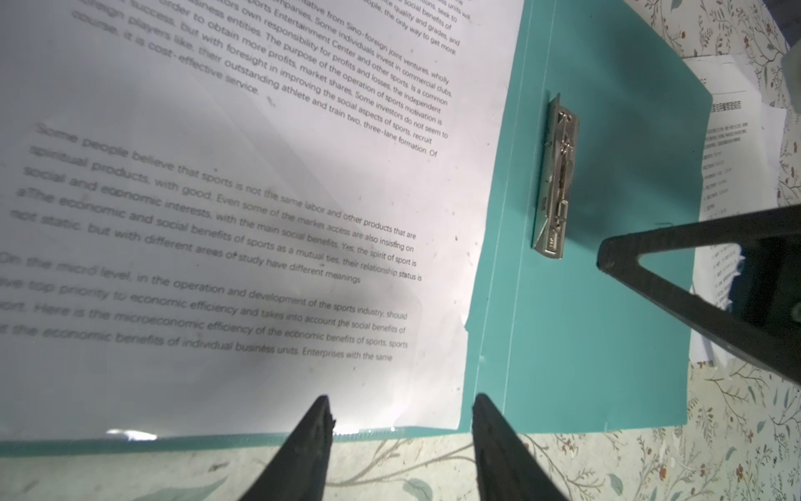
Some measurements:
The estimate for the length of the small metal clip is four inches.
